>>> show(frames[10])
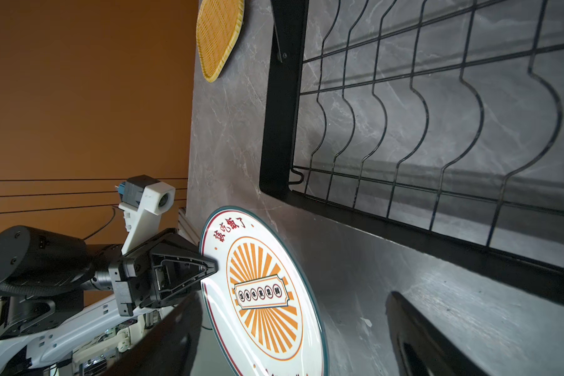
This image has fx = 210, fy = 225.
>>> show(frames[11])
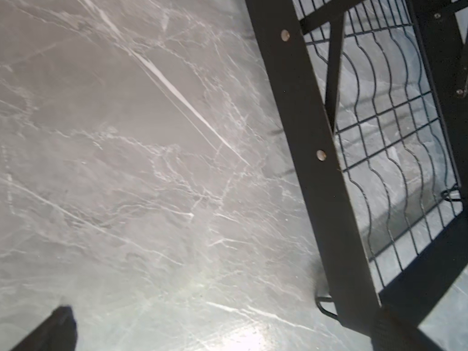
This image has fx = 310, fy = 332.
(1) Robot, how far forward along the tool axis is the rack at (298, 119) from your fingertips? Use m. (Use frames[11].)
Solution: Roughly 0.181 m ahead of the tips.
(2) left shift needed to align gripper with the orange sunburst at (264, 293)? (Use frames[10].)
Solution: Yes
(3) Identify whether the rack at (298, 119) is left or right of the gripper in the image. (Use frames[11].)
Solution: That's right.
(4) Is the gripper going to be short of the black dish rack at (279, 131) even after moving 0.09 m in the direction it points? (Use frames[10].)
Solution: Yes
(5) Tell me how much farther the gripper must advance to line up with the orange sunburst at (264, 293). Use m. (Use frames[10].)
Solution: It's 0.086 m.
